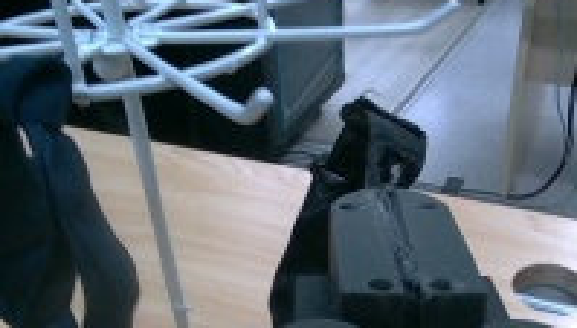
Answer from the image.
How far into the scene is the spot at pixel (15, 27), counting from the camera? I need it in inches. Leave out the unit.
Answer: 8.9
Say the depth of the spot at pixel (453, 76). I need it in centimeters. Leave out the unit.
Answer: 232.6
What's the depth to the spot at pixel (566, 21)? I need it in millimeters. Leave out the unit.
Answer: 1334
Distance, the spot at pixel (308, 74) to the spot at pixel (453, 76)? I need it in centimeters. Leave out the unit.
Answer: 67.7
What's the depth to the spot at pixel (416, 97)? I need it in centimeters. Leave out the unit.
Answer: 220.0
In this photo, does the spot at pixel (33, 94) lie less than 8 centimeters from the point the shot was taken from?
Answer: no
